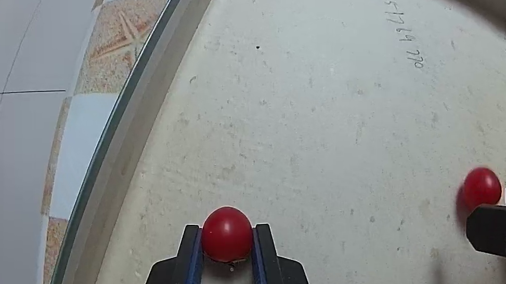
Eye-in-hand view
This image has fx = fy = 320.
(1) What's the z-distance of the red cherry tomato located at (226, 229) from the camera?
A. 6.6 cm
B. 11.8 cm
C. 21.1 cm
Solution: B
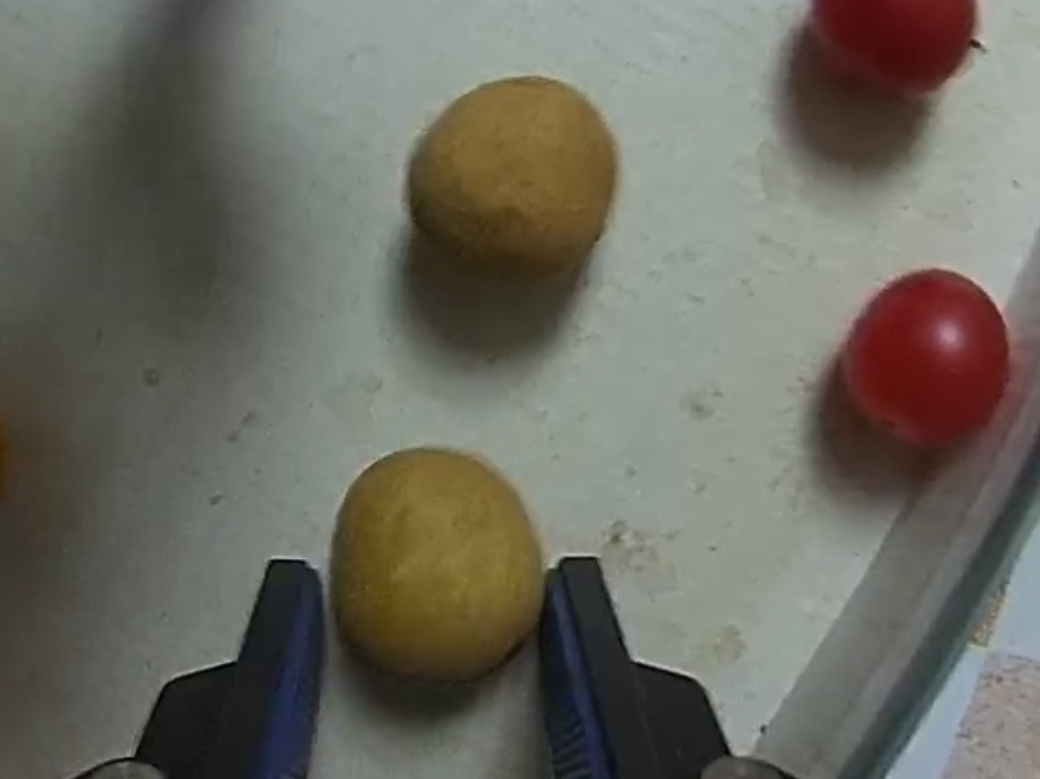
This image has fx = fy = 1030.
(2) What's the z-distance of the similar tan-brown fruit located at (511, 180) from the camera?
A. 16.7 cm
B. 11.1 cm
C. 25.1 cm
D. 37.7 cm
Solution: B
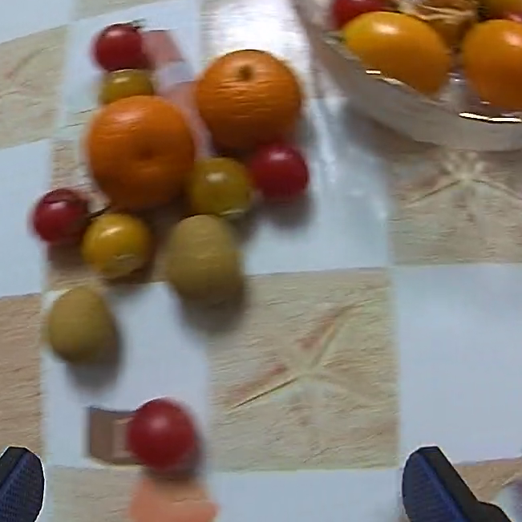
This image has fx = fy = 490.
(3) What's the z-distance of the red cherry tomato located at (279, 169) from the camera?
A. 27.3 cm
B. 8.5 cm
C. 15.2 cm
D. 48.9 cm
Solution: C
